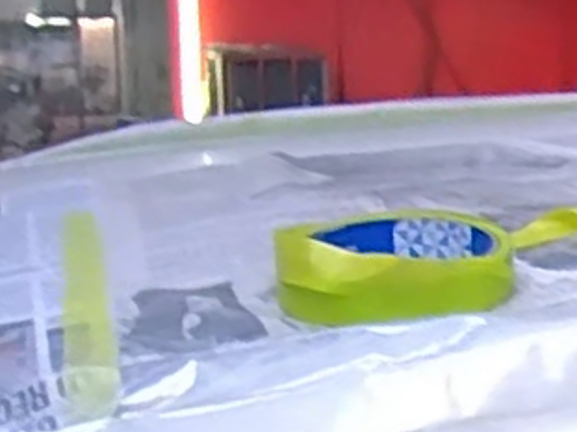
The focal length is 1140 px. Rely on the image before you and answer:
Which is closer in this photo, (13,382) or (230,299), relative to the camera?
(13,382)

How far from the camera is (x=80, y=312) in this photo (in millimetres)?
453

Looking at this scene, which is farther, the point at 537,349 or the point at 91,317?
the point at 91,317

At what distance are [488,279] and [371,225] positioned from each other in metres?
0.076

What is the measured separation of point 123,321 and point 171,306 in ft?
0.062

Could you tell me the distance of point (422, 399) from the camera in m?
0.308

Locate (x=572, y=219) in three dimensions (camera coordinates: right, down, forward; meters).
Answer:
(0.119, 0.002, 0.477)

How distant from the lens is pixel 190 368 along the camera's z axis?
342 millimetres

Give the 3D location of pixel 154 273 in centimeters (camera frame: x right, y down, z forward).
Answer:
(-5.7, 2.5, 49.1)

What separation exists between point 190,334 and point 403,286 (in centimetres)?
7.9

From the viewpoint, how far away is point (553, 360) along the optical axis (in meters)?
0.316

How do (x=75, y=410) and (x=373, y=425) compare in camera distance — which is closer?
(x=373, y=425)

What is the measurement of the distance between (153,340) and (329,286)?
0.220 feet

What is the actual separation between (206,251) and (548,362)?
9.48 inches

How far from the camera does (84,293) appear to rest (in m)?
0.473

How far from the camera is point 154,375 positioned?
1.128ft

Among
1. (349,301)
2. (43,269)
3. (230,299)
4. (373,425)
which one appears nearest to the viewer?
(373,425)

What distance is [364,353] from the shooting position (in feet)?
1.089

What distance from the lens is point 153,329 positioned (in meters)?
0.421

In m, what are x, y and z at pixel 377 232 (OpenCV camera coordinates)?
(0.037, 0.007, 0.474)

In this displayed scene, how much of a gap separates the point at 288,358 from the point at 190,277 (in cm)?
15.6

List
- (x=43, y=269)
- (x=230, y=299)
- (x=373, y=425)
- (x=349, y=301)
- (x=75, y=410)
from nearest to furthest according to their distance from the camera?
(x=373, y=425) < (x=75, y=410) < (x=349, y=301) < (x=230, y=299) < (x=43, y=269)

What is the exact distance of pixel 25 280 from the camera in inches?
20.02
